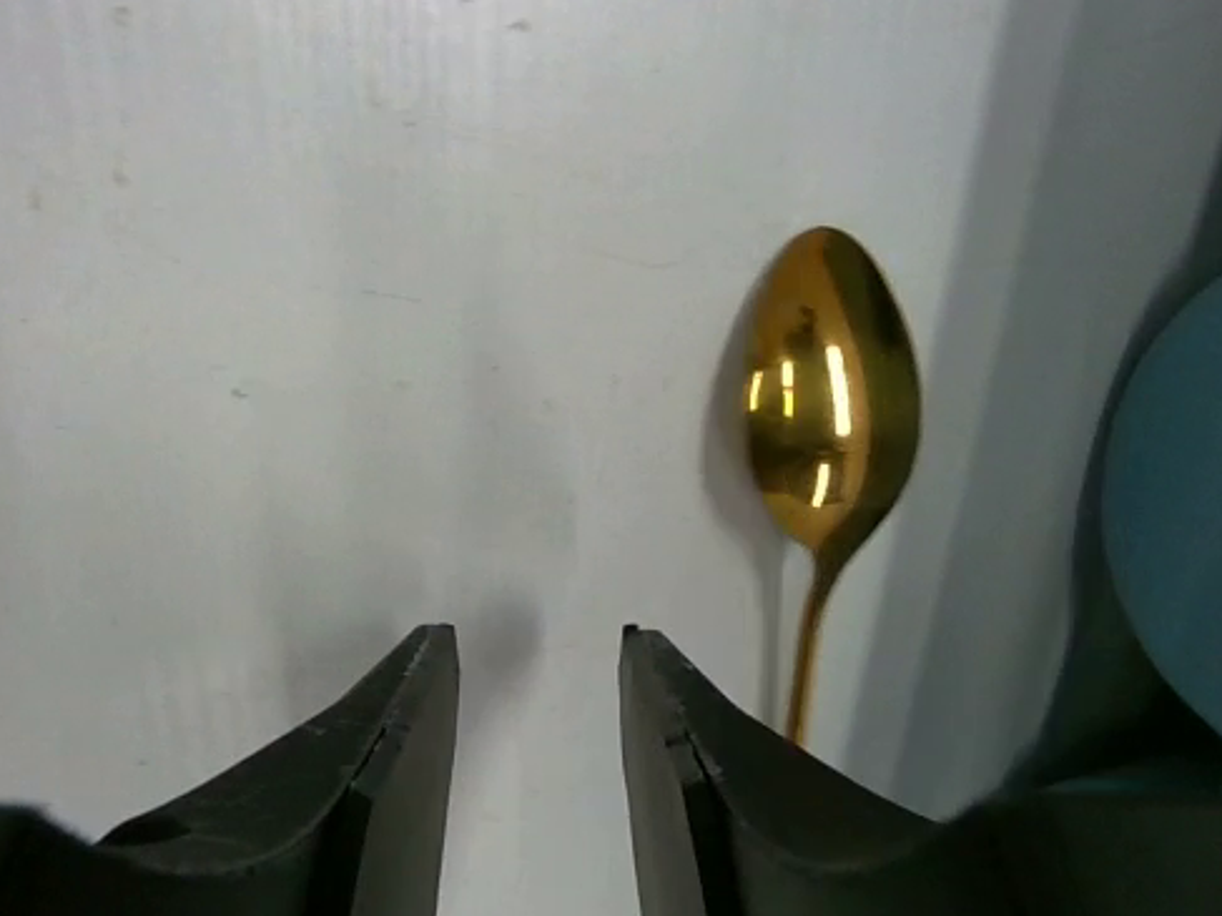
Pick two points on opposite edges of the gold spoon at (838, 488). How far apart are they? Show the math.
Actual span ≈ 2.5 cm
Endpoints: (759, 488), (902, 488)
Span in the image = 902 − 759 = 143 px
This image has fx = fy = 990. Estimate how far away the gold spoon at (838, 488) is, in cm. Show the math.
Distance = focal length × actual span ÷ span in the image = 990 × 2.5 ÷ 143 = 17.3 cm
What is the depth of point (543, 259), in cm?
14.4
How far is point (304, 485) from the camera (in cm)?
14.2
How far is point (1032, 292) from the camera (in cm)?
18.8
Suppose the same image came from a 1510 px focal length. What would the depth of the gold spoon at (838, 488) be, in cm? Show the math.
Distance = focal length × actual span ÷ span in the image = 1510 × 2.5 ÷ 143 = 26.4 cm
